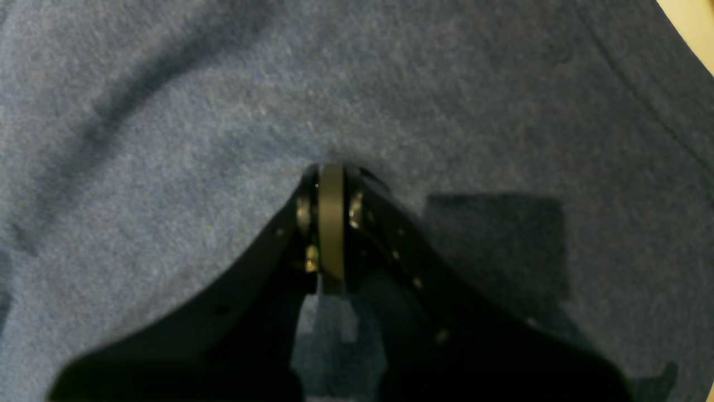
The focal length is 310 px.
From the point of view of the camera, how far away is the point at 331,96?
0.374 feet

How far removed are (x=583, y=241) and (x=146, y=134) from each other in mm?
175

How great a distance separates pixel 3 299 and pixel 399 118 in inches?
8.70

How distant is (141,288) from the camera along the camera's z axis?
0.14 metres

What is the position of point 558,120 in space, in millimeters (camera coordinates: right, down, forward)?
(67, -27, 101)

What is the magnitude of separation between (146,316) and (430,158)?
0.478 feet

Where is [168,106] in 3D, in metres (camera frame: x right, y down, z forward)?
(-0.079, -0.040, 0.128)

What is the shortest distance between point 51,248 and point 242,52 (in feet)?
0.45

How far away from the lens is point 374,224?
85mm

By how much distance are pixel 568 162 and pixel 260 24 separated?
12.2 centimetres

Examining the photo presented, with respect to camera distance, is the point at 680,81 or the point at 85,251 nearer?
the point at 680,81

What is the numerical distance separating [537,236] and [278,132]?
0.10 m

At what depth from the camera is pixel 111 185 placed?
13.8cm

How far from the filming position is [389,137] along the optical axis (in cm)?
11.2

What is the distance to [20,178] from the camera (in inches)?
5.54

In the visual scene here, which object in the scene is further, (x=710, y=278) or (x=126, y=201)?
(x=126, y=201)

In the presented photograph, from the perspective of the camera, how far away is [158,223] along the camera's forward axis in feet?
0.44

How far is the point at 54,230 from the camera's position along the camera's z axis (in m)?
0.15

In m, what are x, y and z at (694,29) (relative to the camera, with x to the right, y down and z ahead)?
(0.103, -0.052, 0.091)

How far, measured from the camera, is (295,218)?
3.41 inches
